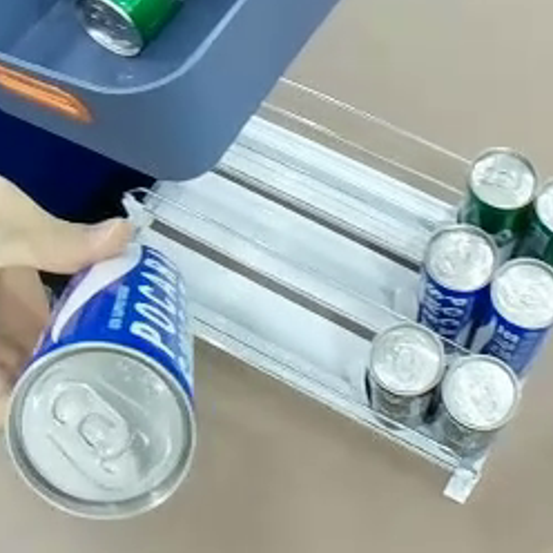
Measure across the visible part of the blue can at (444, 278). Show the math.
Physical span ~ 4.6 cm
Edges: (421, 271), (485, 292)
Span in pixels = sqrt((485 - 421)**2 + (292 - 271)**2) = 67 px
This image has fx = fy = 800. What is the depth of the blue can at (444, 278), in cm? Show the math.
Depth = focal length * physical span / span in pixels = 800 * 4.6 / 67 = 54.9 cm
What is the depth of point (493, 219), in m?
0.575
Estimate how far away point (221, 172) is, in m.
0.739
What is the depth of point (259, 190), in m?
0.728
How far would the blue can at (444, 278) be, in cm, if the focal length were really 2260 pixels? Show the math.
Depth = focal length * physical span / span in pixels = 2260 * 4.6 / 67 = 155.2 cm
